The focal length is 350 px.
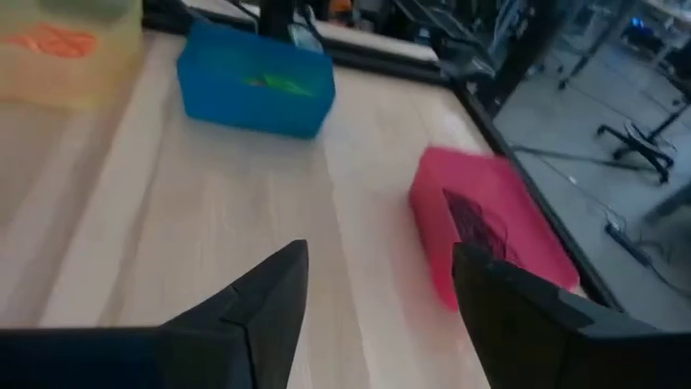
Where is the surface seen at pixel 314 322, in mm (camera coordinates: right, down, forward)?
(-28, 107, 298)

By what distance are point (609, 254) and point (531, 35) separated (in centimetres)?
135.2

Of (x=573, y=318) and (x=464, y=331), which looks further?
(x=464, y=331)

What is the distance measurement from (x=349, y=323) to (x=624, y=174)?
346.1 cm

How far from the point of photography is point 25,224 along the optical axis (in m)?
0.277

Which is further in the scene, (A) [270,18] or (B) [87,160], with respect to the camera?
(A) [270,18]

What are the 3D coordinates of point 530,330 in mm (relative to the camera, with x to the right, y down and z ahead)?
(35, 25, 66)

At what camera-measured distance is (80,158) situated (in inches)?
13.17

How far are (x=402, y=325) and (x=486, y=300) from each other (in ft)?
0.849

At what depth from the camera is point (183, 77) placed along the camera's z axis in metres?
0.382

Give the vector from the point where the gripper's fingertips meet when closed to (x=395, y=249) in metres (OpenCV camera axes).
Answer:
(0.041, 0.038, 0.271)

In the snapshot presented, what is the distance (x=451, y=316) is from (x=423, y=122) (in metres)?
0.343

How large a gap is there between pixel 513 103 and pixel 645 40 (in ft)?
6.817

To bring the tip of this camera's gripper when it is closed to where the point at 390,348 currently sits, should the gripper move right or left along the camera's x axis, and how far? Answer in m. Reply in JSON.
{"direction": "right", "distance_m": 0.026}

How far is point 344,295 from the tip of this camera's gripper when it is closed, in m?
0.227

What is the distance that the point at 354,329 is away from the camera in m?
0.305

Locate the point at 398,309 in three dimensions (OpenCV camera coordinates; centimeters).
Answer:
(4.8, 10.7, 33.2)

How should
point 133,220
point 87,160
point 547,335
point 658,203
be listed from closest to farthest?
point 547,335 < point 133,220 < point 87,160 < point 658,203

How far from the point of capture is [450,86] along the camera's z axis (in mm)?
710

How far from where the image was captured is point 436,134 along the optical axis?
572mm

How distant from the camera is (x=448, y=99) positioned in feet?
2.219

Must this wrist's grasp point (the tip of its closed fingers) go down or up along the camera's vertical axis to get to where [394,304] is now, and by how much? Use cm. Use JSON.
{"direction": "down", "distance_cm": 8.4}

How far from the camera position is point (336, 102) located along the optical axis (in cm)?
54.4

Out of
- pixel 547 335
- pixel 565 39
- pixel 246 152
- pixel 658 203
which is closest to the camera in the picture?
pixel 547 335

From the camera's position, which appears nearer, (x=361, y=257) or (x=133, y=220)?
(x=133, y=220)

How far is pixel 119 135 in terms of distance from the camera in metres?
0.368

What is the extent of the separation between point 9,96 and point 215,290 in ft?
1.010
